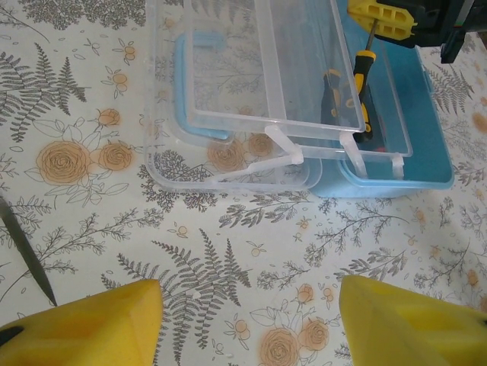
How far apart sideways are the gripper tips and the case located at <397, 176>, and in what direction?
5.7 inches to the right.
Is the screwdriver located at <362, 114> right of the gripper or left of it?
Right.
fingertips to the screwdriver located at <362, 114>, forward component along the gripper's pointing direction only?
5.5 inches.
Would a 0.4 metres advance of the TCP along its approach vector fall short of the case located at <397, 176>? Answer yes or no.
No.
